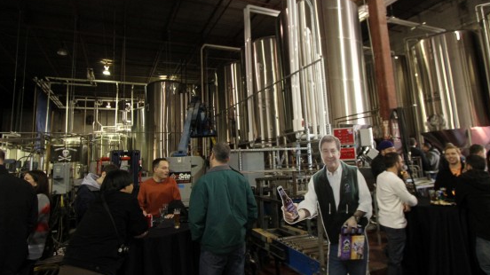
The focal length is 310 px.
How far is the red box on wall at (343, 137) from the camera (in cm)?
445.7
